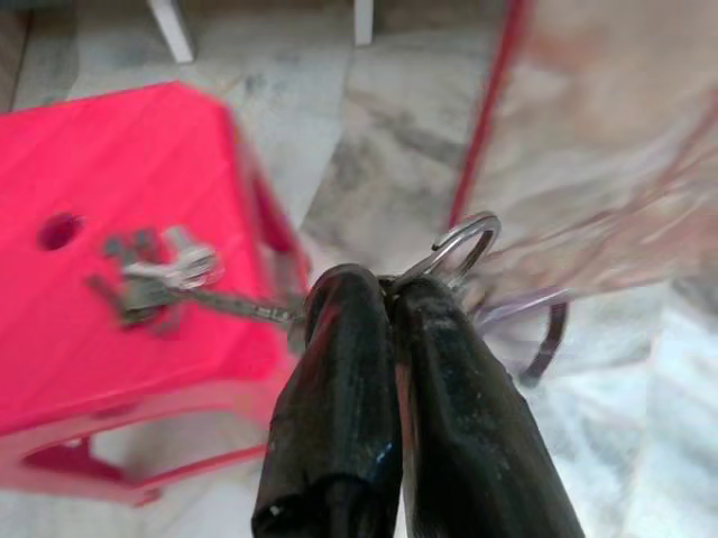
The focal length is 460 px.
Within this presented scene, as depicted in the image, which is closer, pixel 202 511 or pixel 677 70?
pixel 677 70

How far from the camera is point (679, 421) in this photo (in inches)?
27.68

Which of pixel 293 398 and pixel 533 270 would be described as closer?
pixel 293 398

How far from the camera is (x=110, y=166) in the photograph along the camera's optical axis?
35.2cm

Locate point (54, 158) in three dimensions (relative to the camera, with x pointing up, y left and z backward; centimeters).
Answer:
(8.2, 23.9, -35.5)

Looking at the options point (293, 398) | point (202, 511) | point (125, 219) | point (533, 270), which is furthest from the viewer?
point (202, 511)

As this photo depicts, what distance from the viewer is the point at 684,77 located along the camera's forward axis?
226mm

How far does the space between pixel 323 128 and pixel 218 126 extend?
0.601m

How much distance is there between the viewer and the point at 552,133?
244 mm

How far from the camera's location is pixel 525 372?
733 millimetres

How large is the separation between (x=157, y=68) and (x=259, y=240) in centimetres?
86.3

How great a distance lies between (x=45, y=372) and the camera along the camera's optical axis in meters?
0.283

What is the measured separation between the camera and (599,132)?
25.2 cm

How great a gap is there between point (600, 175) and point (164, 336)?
300mm

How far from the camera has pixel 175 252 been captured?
322 mm

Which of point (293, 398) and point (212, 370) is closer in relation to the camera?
point (293, 398)

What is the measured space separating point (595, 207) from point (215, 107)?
0.312 m

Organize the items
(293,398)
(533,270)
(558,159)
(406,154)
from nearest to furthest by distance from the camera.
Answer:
(293,398), (558,159), (533,270), (406,154)

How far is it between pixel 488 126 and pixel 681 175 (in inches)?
6.96

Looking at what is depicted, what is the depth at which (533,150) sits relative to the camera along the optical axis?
0.254m

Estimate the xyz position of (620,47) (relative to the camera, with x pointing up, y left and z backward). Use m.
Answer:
(0.095, -0.115, -0.199)

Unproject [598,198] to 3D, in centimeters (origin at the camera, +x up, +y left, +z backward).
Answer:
(4.5, -17.0, -32.1)

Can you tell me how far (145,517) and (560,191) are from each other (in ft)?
2.276
